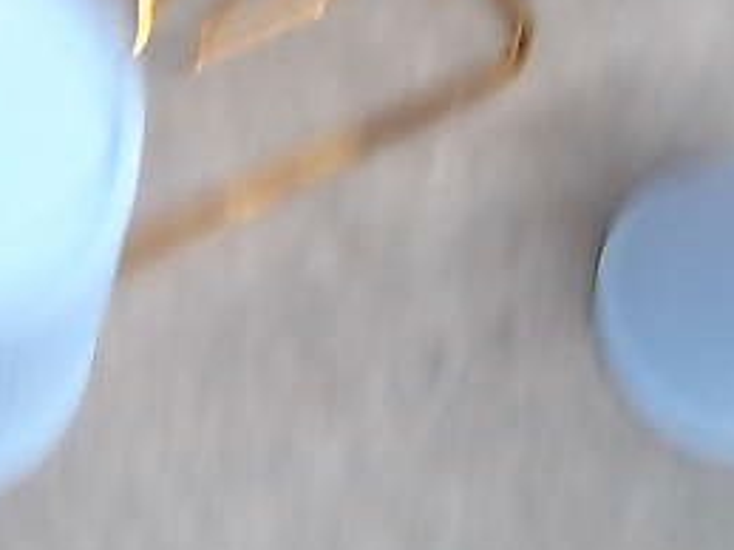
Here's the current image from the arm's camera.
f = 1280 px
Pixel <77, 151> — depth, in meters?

0.173 m

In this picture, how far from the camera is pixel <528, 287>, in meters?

0.367 m

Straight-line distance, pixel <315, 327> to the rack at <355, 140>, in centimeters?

5.4 cm

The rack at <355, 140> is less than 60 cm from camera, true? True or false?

true

